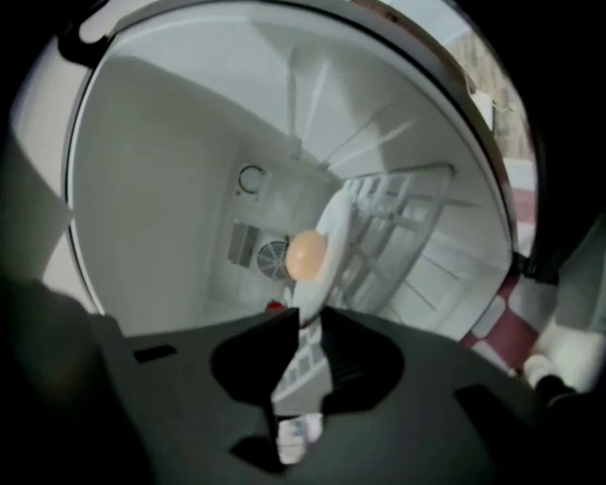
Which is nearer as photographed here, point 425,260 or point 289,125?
point 289,125

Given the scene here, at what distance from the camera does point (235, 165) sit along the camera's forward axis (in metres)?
0.20

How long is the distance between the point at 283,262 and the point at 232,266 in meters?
0.11

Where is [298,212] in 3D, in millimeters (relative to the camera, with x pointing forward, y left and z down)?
(238, 13, -45)

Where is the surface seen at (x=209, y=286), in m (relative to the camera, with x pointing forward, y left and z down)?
(0.271, 0.212, 0.105)

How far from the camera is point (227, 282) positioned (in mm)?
274

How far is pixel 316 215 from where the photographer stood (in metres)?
0.24

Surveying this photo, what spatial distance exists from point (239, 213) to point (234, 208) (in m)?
0.01

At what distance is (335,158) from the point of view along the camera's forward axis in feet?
0.41

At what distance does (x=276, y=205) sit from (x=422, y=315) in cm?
31.9

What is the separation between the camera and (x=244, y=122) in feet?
0.33

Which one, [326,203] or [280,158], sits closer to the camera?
[280,158]

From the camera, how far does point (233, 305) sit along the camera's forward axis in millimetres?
295

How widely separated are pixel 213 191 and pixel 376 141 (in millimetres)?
207

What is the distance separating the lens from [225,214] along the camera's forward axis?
226mm

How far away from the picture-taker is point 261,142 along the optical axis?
0.15 metres

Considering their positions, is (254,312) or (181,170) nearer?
(181,170)
